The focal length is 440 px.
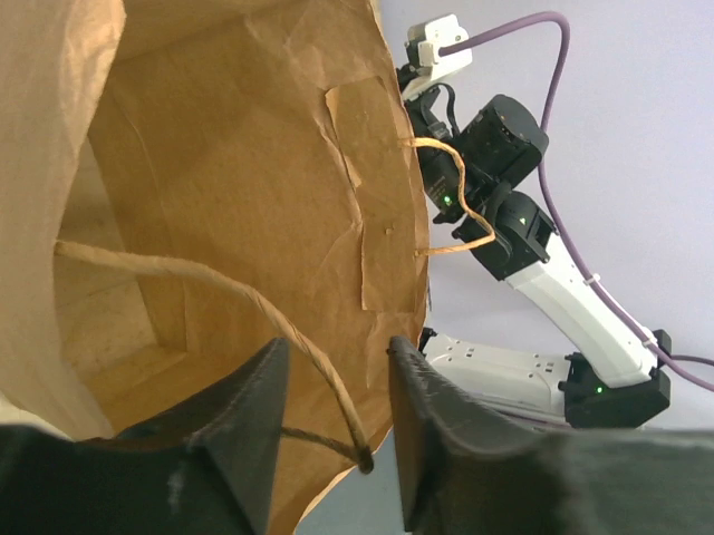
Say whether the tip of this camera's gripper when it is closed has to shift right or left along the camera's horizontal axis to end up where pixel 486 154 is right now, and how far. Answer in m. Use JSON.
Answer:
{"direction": "right", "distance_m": 0.120}

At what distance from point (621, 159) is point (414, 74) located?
46.9 cm

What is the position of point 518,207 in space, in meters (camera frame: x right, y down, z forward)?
(0.155, -0.063, 0.431)

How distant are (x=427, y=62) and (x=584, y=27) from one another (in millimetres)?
450

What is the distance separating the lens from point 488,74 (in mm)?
751

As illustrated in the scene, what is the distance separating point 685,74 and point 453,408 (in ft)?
2.428

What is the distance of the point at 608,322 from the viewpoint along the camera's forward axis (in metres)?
0.446

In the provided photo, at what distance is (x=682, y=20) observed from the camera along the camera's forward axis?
593mm

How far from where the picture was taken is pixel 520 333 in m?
0.885

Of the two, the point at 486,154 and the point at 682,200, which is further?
the point at 682,200

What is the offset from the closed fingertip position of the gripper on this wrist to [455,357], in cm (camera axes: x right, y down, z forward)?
(13.9, 9.6, 46.3)

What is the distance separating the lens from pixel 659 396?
44.0 centimetres

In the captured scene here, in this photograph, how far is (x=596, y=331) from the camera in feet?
1.474

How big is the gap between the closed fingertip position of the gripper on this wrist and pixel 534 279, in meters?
0.345

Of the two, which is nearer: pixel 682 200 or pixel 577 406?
pixel 577 406

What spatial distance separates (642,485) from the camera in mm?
37

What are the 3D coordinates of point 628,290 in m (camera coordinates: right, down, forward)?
(0.458, 0.033, 0.740)

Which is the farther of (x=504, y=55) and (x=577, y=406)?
(x=504, y=55)

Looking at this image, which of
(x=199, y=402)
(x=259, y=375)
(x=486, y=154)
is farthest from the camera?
(x=486, y=154)

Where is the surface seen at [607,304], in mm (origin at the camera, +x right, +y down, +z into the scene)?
(258, 35, 454)

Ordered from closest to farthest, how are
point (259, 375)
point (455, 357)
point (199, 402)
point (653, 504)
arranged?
1. point (653, 504)
2. point (199, 402)
3. point (259, 375)
4. point (455, 357)

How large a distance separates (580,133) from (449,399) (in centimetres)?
73.8

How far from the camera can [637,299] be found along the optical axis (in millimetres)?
737

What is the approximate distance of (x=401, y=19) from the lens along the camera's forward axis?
0.799m

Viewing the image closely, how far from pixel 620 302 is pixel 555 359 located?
29.3cm

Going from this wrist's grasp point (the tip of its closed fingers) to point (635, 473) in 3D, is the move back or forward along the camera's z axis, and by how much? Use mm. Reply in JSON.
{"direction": "back", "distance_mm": 110}

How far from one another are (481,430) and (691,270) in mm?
784
